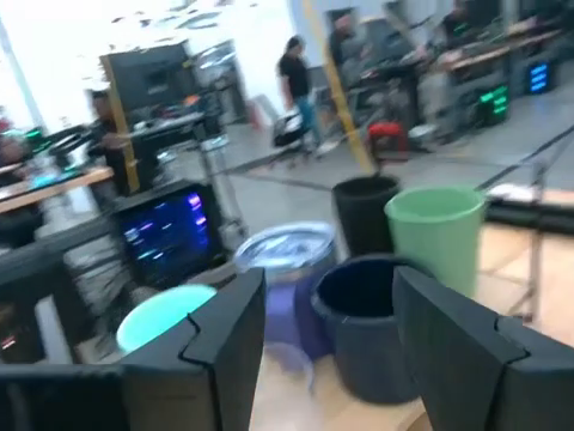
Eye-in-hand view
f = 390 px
The dark tumbler near column 366, row 228 is located 296 mm from the end effector's fingertips.
The green cup lies ahead of the gripper tips, along the gripper axis, by 207 mm.
